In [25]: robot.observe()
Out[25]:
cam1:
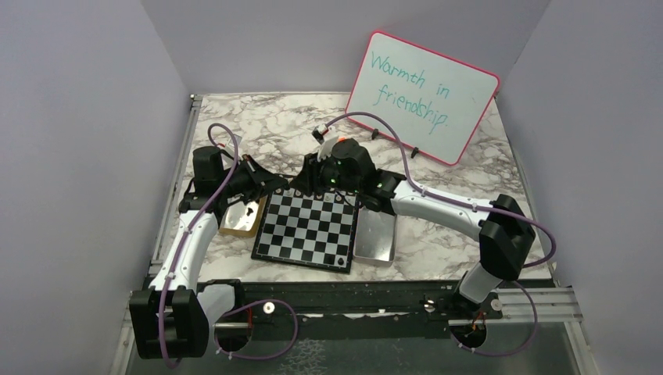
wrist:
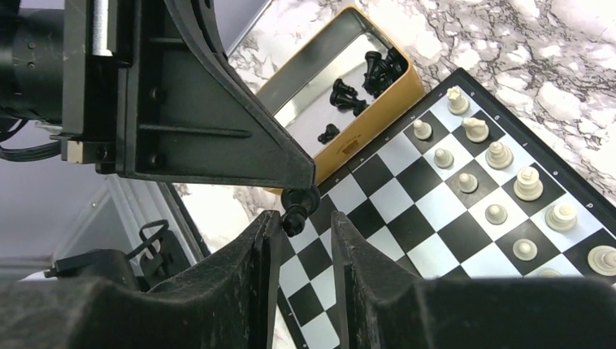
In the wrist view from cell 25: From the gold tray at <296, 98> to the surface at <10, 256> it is 566 millimeters.
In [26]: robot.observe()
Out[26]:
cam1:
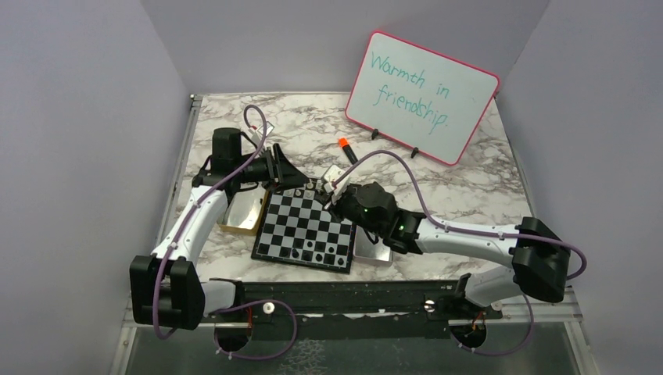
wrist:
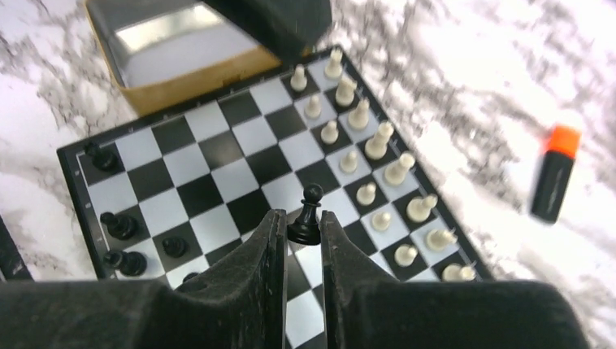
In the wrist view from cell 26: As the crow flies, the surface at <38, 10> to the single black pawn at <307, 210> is 410 millimeters.
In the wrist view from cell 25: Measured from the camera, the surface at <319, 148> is 397 millimeters away.
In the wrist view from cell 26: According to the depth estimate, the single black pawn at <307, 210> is 143 millimeters from the camera.
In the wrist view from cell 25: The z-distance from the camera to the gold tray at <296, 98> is 429 millimeters.
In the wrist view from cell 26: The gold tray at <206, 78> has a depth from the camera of 318 millimeters.
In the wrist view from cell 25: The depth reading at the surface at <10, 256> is 603 millimeters.
